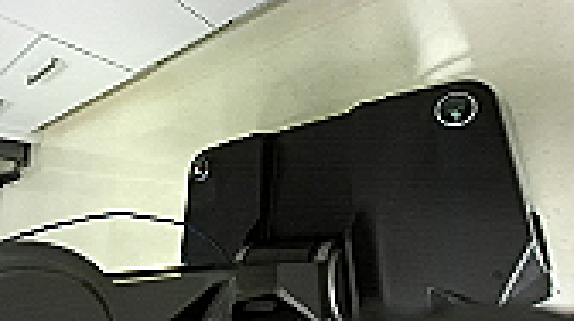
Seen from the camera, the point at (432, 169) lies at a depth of 460 mm.
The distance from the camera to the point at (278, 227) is 615 mm.
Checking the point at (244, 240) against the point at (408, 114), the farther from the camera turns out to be the point at (244, 240).
